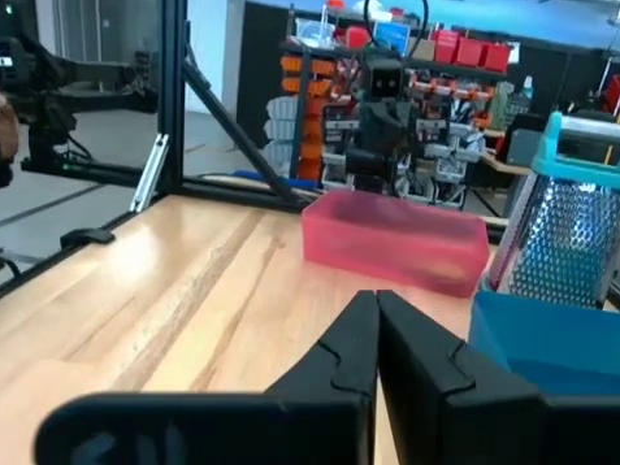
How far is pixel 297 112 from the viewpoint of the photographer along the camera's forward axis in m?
2.629

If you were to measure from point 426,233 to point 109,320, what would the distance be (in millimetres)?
498

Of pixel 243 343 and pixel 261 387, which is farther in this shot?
pixel 243 343

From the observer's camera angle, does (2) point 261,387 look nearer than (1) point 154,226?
Yes

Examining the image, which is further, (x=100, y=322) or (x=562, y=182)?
(x=562, y=182)

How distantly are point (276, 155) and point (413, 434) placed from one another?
2.845 m

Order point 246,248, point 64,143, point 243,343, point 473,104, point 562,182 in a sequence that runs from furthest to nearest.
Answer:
point 473,104
point 64,143
point 246,248
point 562,182
point 243,343

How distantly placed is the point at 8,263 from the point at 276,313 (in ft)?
0.938

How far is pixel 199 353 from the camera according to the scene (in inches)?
15.28

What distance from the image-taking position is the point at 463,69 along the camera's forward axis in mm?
2074

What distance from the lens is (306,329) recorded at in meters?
0.443

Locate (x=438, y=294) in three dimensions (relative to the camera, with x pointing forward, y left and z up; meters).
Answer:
(0.553, -0.173, -0.083)

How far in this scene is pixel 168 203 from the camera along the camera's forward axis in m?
0.745

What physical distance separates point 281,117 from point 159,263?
2329 millimetres

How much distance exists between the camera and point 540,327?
1.419 ft

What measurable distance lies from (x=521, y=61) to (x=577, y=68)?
20.62 inches

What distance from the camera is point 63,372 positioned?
0.349 metres

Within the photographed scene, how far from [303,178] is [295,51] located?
0.777 m

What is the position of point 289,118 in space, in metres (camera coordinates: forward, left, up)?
(2.712, 0.130, 0.731)

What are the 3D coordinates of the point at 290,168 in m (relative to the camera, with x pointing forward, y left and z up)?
(2.763, 0.123, 0.420)

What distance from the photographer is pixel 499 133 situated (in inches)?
88.79

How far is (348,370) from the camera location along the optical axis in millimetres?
63

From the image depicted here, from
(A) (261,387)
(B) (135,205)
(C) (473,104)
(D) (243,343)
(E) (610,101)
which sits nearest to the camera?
(A) (261,387)
